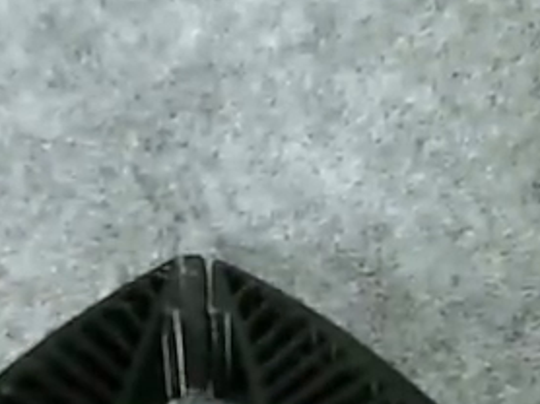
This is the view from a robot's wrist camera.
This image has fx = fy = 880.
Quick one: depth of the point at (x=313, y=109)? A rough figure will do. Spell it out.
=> five inches
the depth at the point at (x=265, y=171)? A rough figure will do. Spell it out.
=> five inches
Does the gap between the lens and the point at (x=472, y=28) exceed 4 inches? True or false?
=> true
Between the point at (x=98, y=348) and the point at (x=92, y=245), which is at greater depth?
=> the point at (x=92, y=245)
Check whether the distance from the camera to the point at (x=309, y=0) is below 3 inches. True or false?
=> false
